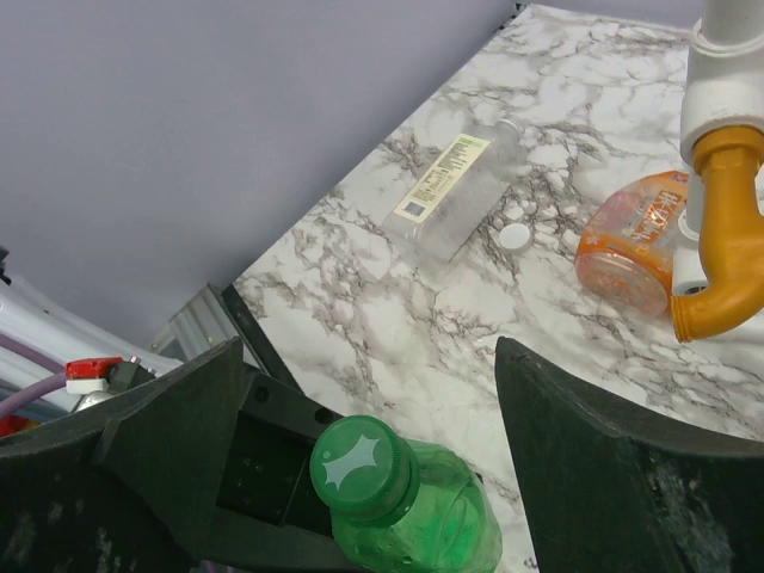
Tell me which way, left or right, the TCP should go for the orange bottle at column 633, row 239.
right
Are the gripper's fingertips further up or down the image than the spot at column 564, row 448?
up
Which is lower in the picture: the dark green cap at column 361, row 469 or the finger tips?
the dark green cap at column 361, row 469
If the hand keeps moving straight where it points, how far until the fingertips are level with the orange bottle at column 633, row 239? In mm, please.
258mm
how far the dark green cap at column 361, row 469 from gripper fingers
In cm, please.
3.5cm
